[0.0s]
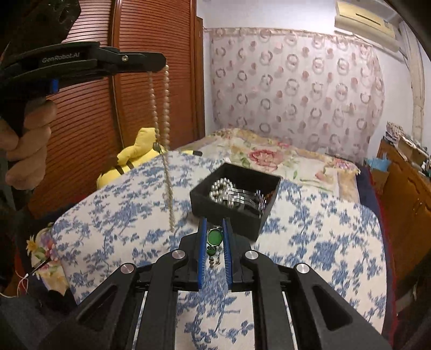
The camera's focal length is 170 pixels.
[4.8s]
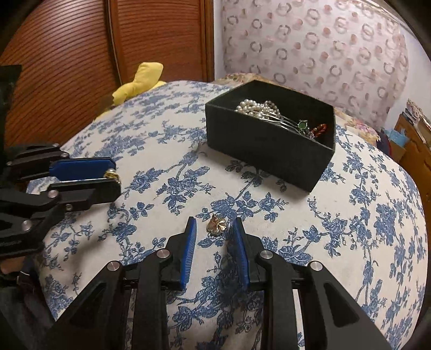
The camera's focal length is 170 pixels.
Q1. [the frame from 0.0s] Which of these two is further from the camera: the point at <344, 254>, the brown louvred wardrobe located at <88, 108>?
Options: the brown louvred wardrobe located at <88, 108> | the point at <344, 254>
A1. the brown louvred wardrobe located at <88, 108>

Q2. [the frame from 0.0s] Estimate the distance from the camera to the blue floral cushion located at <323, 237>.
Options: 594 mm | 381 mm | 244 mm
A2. 244 mm

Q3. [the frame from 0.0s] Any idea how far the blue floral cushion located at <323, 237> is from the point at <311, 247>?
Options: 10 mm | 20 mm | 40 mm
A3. 40 mm

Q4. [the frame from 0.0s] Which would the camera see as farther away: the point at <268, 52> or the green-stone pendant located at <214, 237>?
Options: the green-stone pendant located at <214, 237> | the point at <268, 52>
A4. the point at <268, 52>

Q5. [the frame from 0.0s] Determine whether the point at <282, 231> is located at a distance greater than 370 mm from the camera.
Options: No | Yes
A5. No

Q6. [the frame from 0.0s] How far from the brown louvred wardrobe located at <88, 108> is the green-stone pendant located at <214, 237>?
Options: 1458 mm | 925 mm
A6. 925 mm

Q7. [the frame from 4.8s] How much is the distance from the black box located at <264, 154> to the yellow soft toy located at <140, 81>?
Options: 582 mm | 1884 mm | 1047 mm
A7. 582 mm

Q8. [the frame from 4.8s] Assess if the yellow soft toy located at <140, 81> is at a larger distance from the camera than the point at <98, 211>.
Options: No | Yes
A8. Yes

